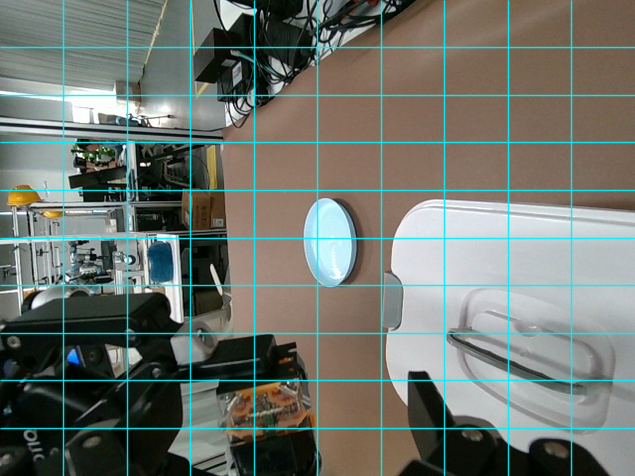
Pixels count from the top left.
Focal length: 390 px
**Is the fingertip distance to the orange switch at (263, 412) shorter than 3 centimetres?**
yes

